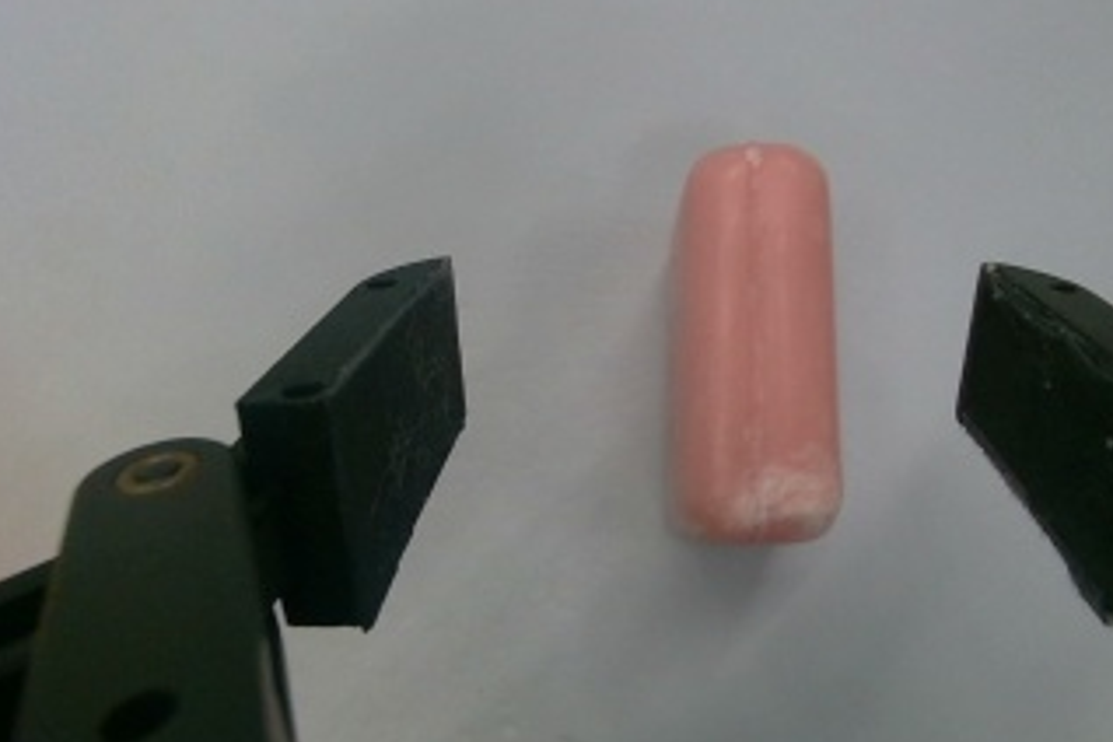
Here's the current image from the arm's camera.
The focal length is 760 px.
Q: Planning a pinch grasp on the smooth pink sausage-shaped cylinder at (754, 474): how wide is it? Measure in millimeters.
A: 31 millimeters
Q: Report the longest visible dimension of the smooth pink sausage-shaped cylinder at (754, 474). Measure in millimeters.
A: 77 millimeters
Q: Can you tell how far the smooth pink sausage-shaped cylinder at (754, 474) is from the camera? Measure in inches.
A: 5.3 inches
